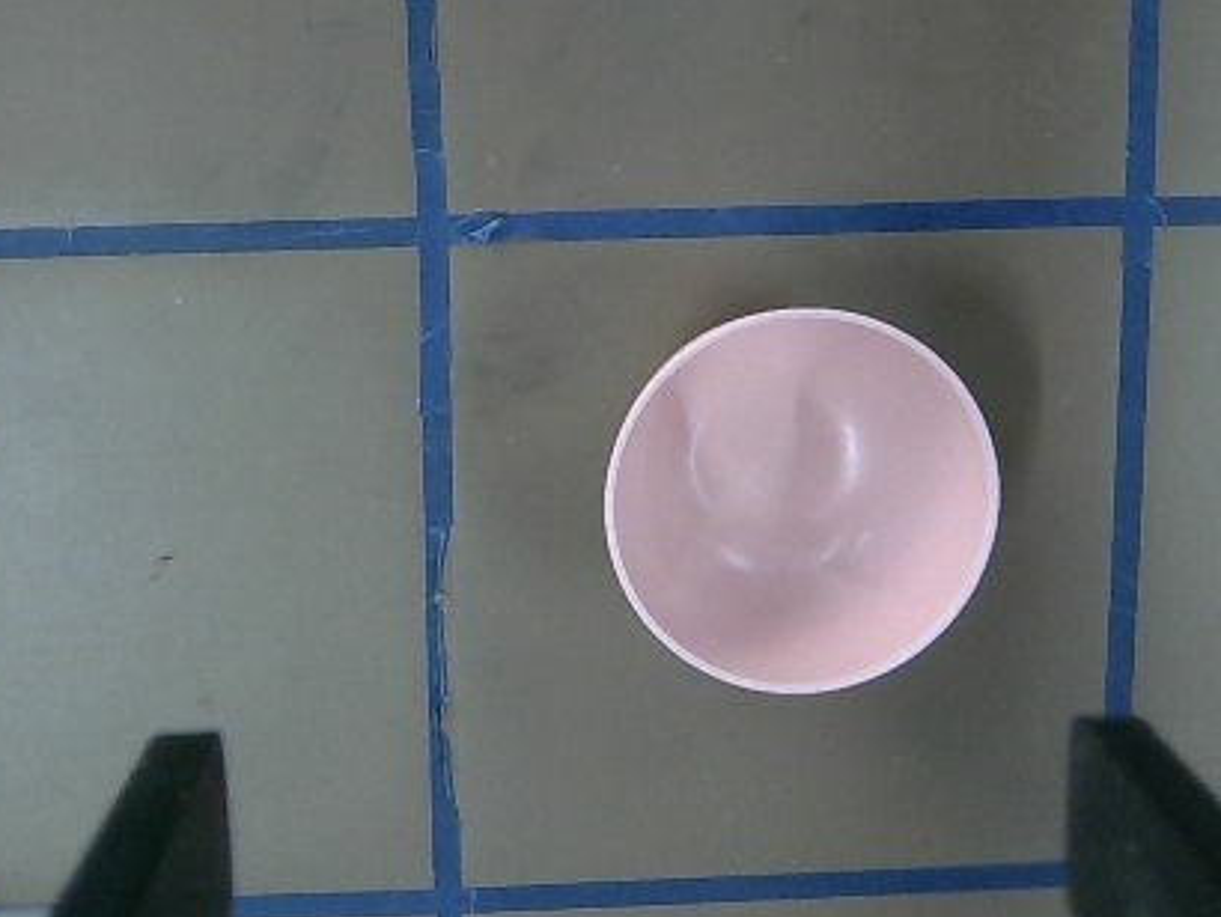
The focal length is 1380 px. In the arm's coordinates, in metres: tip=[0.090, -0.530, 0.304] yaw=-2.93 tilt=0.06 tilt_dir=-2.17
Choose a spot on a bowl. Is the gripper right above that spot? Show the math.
Bowl: at (799, 495)
Going straight down, the gripper lands at: (543, 376)
Error right in the image ~ 0.086 m
Error up in the image ~ -0.043 m
Image right, in the arm's axes = (cos(yaw), sin(yaw)) = (cos(-2.93), sin(-2.93)) = (-0.978, -0.210)
Image up, in the arm's axes = (-sin(yaw), cos(yaw)) = (0.210, -0.978)
Move = error right * image right + error up * image up = 0.086 * (-0.978, -0.210) + (-0.043) * (0.210, -0.978) = (-0.093, 0.024) m
Target = tip + move = (0.090, -0.530) + (-0.093, 0.024) = (-0.003, -0.506) m
Distance to move = sqrt((-0.093)**2 + 0.024**2) = 0.096 m
Lined up (within 0.02 m)? 0.096 >= 0.02, so no
